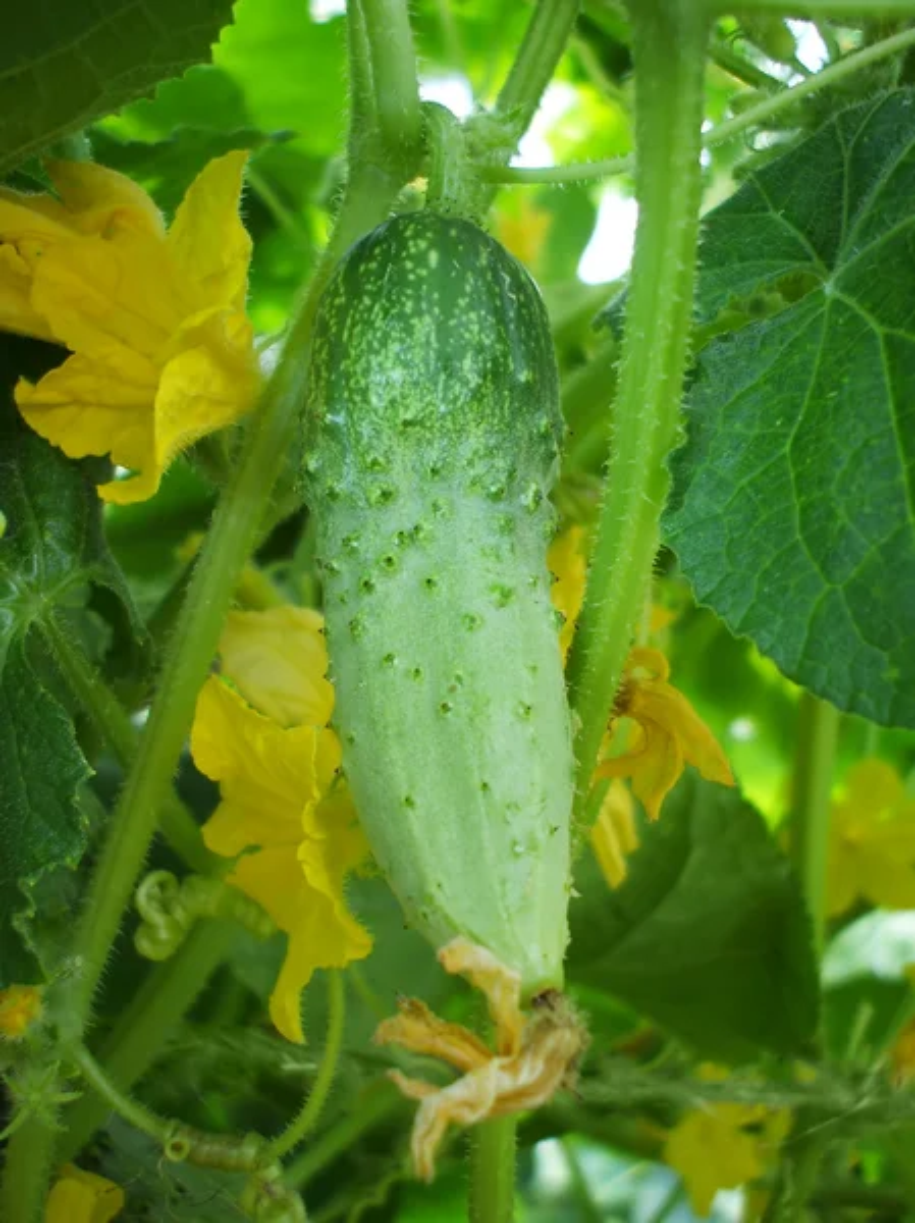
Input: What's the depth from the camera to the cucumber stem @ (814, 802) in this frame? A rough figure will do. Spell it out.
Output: four hundred seventy-four millimetres
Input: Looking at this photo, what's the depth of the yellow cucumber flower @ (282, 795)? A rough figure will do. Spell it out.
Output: three hundred twenty-nine millimetres
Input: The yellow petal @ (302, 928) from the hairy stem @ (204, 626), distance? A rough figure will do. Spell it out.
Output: forty-six millimetres
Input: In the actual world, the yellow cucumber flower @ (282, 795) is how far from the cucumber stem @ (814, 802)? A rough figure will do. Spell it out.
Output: one hundred seventy-three millimetres
